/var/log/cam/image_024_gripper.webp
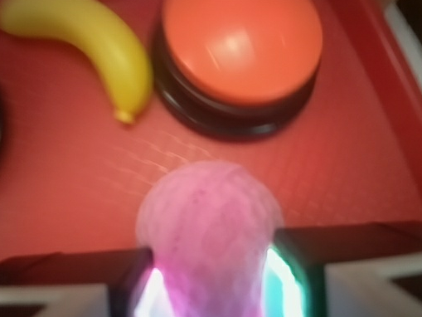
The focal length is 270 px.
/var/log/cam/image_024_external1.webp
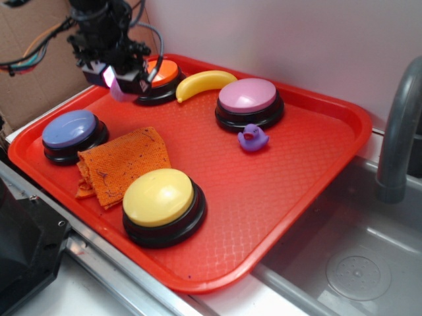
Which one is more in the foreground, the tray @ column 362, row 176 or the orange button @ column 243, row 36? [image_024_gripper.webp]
The orange button
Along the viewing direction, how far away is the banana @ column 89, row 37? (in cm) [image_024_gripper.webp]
Approximately 12.8 cm
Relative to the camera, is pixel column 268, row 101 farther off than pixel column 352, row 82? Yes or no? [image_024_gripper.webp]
No
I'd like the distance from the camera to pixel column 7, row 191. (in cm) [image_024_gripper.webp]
Approximately 13.0 cm
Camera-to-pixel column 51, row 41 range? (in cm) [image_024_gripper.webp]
Approximately 14.7 cm
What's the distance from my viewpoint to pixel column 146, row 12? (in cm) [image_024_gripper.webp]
Approximately 15.2 cm
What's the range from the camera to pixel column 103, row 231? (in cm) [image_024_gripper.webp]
Approximately 13.0 cm
